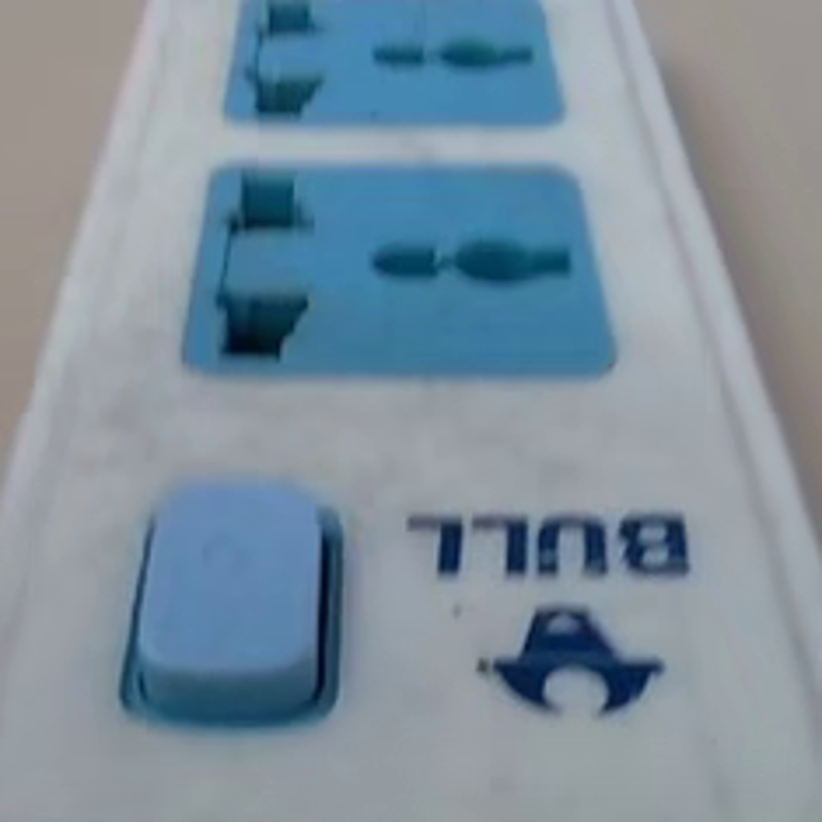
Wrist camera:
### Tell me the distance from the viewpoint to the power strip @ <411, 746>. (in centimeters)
8 cm.

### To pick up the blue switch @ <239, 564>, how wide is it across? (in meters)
0.01 m.

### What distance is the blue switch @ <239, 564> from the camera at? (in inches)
3 in.

